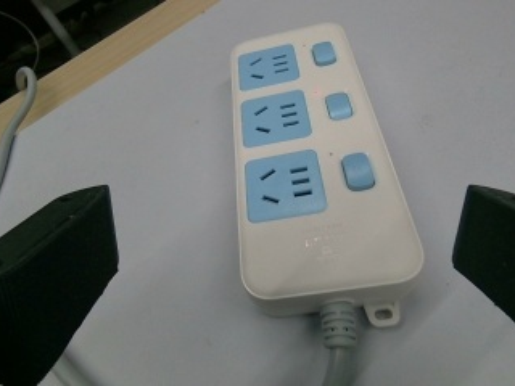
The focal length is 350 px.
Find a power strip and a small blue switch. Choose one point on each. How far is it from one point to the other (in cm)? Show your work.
Power strip: at (330, 250), depth ≈ 13.7 cm
Small blue switch: at (358, 169), depth ≈ 15.1 cm
Offset across the image ≈ 3.6 cm
Depth offset = 15.1 − 13.7 = 1.4 cm
Total distance = √(offset across the image² + depth offset²) = √(3.6² + 1.4²) = 3.9 cm
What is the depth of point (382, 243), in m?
0.134
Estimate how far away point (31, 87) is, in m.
0.304
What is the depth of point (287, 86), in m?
0.192
